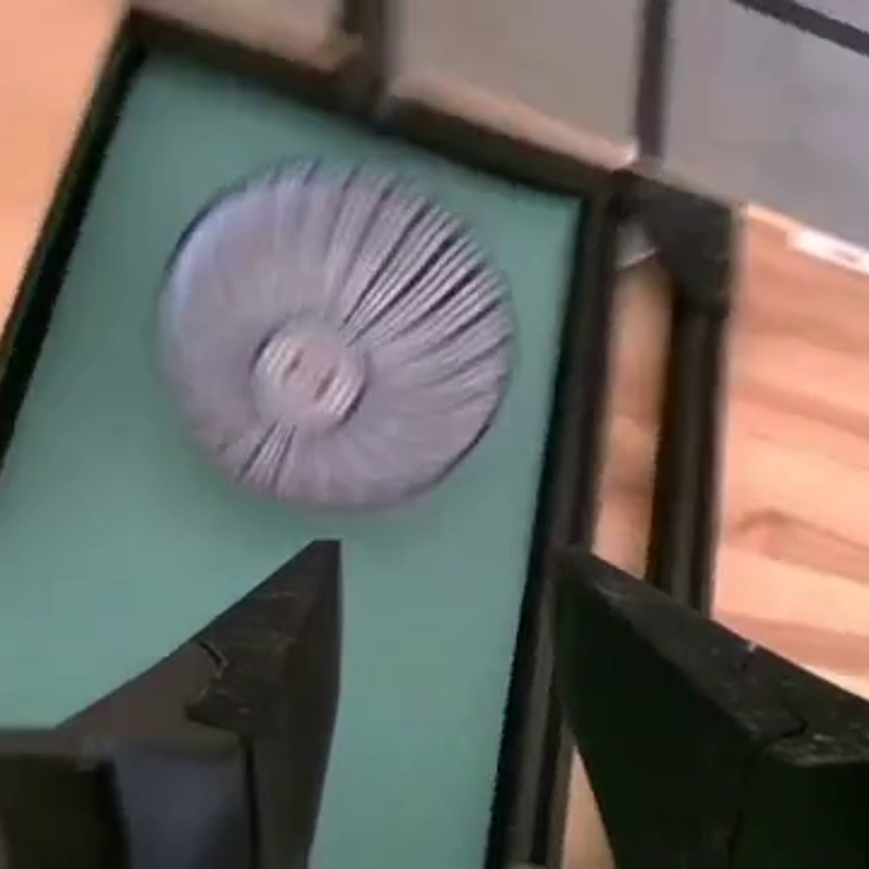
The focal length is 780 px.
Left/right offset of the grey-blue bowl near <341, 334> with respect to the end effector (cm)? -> Should be 2.5 cm to the left.
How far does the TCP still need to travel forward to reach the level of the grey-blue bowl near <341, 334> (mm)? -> Estimated 228 mm.
